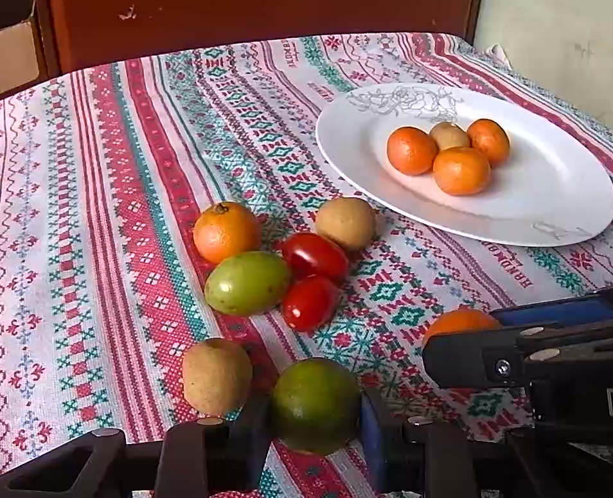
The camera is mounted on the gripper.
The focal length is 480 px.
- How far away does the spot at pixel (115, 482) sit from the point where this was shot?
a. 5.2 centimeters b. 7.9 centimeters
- b
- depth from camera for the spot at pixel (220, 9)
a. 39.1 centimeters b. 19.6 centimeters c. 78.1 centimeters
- a
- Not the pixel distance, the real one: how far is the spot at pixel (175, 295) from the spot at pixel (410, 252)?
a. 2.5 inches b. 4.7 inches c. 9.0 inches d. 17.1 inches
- b
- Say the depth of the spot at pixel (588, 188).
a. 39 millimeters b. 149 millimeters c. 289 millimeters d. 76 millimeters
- c
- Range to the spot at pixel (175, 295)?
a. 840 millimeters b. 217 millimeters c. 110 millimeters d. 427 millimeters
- b
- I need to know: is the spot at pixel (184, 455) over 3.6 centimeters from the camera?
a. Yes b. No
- a
